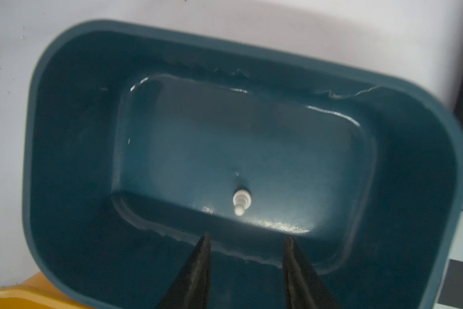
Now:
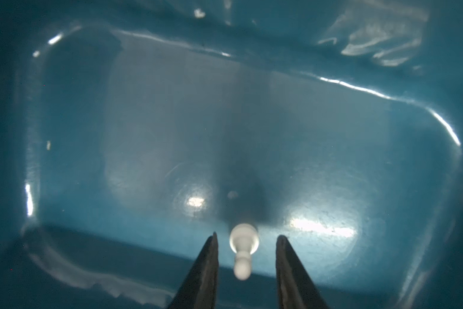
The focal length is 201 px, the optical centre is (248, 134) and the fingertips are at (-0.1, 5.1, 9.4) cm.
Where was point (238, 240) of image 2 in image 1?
[238, 197]
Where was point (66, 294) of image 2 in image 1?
[133, 232]
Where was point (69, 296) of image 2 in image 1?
[135, 234]
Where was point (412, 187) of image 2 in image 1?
[345, 167]
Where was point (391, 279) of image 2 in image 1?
[338, 230]
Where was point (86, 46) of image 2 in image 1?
[159, 85]
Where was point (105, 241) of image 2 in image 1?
[157, 201]
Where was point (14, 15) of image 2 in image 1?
[128, 71]
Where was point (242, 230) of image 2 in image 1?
[241, 193]
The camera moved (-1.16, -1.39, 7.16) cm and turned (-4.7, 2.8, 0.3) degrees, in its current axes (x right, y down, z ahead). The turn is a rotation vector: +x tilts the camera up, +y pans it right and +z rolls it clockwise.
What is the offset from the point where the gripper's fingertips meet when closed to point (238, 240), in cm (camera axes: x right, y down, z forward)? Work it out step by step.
Match in image 1: (238, 197)
Lens distortion: small
With the camera's turn undone = (238, 197) rotated by (4.7, -2.8, -0.3) degrees = (229, 180)
Shift in y = 180 - 240 = -60 px
Pixels from centre = 180 - 134 = 46 px
Depth = (focal length * move down - pixels from centre * move ahead) / shift = (201 * (-1.39) - 46 * 7.16) / (-60) = (-279.39 - 329.36) / (-60) = -608.75 / (-60) = 10.1 cm
Right of the camera: about -0.5 cm
Down from the camera: about 5.0 cm
From the fingertips = (right, down, depth) - fingertips = (-0.5, 5.0, 10.1) - (-0.1, 5.1, 9.4) = (-0.4, -0.1, 0.7) cm
Would the fingertips close on that exact spot? maybe
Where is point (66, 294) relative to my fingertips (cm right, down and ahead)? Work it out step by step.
Match in image 1: (133, 232)
Lens distortion: small
With the camera's turn undone = (133, 232) rotated by (4.7, -2.8, -0.3) degrees = (125, 215)
Shift in y = 215 - 294 = -79 px
Pixels from centre = 215 - 134 = 81 px
Depth = (focal length * move down - pixels from centre * move ahead) / shift = (201 * (-1.39) - 81 * 7.16) / (-79) = (-279.39 - 579.96) / (-79) = -859.35 / (-79) = 10.9 cm
Right of the camera: about -9.9 cm
Down from the camera: about 8.1 cm
From the fingertips = (right, down, depth) - fingertips = (-9.9, 8.1, 10.9) - (-0.1, 5.1, 9.4) = (-9.8, 3.0, 1.5) cm
Would the fingertips close on that exact spot? no
